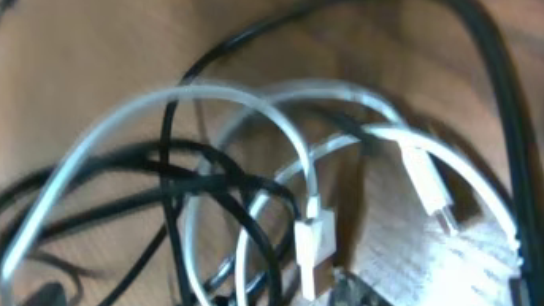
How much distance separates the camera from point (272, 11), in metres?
Roughly 0.190 metres from the viewpoint.
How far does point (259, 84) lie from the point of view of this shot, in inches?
I'd say 7.6 inches.
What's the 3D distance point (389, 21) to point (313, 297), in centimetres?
Best guess: 8.7 centimetres.
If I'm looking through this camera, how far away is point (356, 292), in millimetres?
Approximately 92 millimetres.
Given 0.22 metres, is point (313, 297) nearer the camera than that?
Yep
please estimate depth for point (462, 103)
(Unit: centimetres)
Somewhere near 14.5 centimetres.
